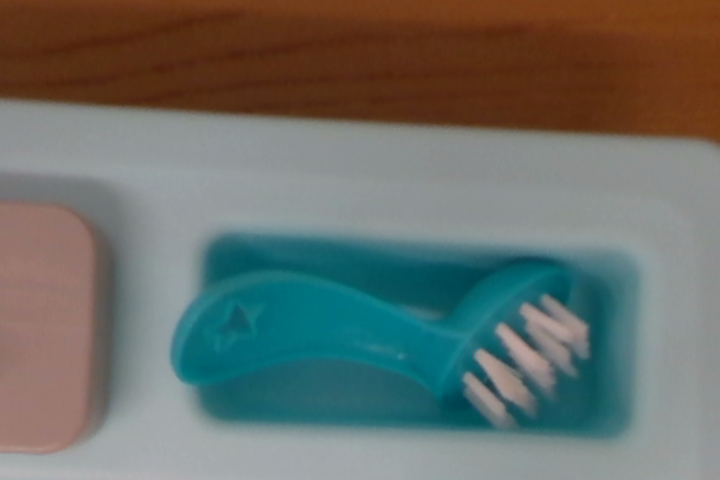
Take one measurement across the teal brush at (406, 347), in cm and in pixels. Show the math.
Real span ≈ 9.1 cm
Edge pixels: (171, 358), (587, 340)
Span in the image = √((587 - 171)² + (358 - 340)²) = 416 px
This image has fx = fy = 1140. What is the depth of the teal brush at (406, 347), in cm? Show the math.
Distance = focal length · real span / span in the image = 1140 · 9.1 / 416 = 24.9 cm
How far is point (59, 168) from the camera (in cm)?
24.3
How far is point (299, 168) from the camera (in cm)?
24.4
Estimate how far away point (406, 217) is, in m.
0.243
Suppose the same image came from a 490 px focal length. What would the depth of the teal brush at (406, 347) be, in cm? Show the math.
Distance = focal length · real span / span in the image = 490 · 9.1 / 416 = 10.7 cm
